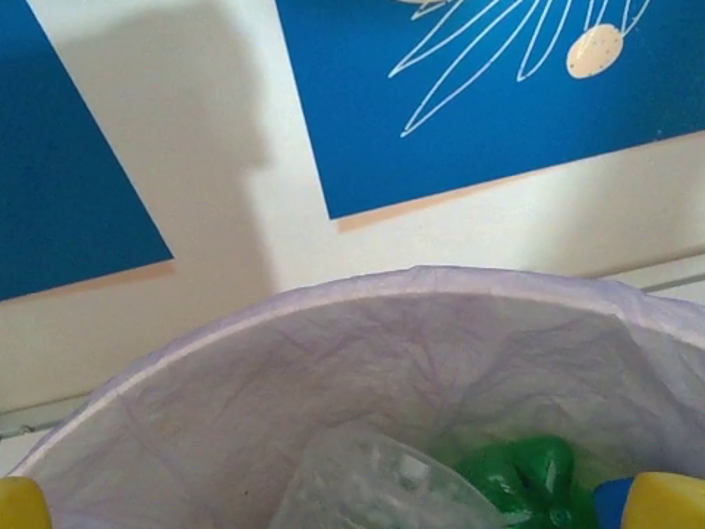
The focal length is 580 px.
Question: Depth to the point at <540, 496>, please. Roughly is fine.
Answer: About 7 inches

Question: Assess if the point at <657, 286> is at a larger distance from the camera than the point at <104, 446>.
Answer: Yes

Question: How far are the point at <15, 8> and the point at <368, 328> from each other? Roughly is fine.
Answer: About 10 inches

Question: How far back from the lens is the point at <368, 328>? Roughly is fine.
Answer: About 7 inches

